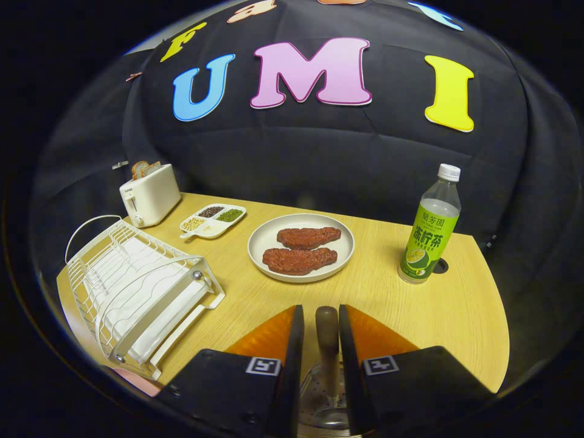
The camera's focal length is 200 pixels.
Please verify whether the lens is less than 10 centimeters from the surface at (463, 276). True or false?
False

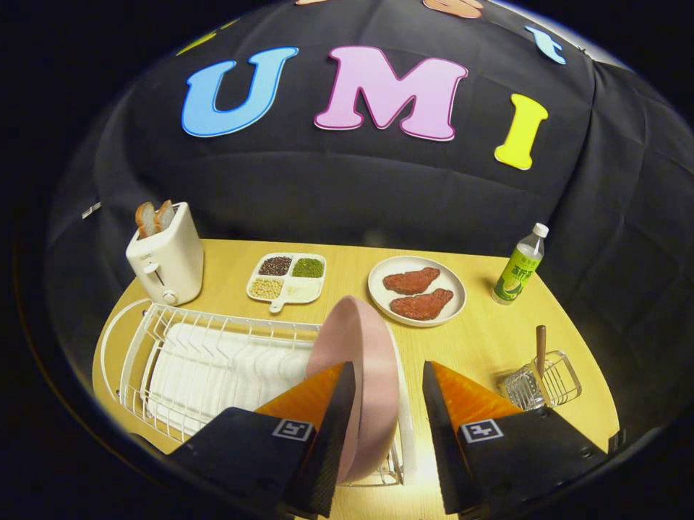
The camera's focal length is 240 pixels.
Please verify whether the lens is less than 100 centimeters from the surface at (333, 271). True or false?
True

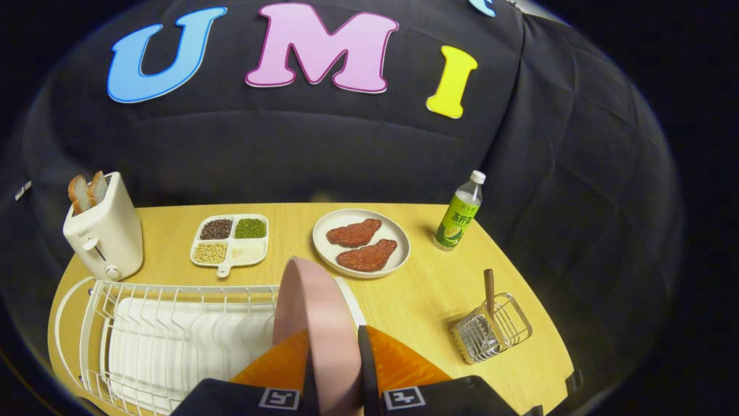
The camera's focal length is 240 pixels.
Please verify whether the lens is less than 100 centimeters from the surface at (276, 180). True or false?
True

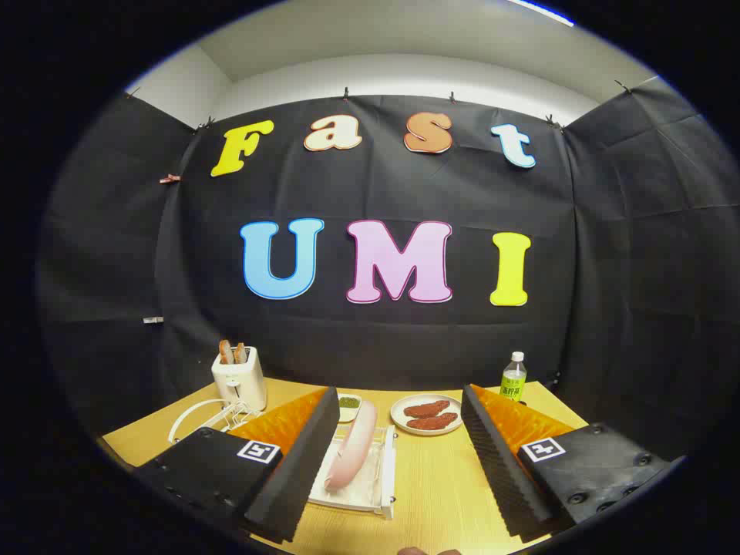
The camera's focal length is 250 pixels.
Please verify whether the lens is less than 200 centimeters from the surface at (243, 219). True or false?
True

